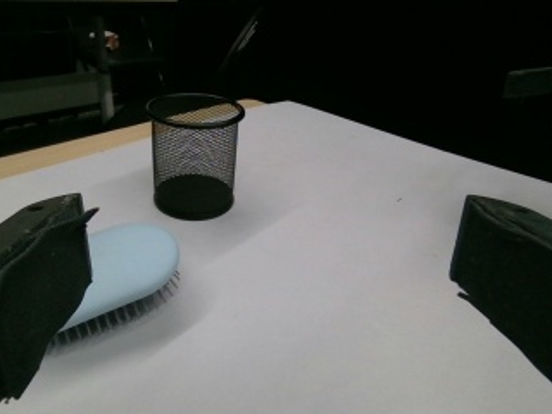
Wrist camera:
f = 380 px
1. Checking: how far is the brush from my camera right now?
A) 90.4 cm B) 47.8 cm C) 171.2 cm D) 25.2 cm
D) 25.2 cm
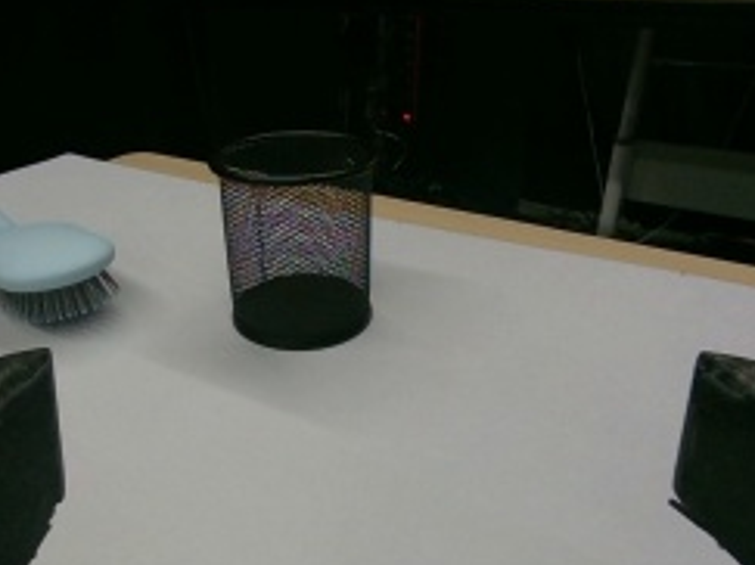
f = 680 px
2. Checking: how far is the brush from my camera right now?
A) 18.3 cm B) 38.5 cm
B) 38.5 cm
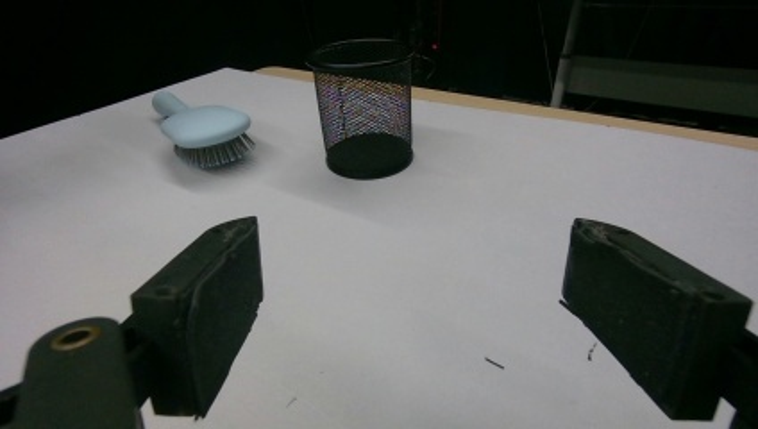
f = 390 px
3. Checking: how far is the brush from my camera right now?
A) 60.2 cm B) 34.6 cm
B) 34.6 cm
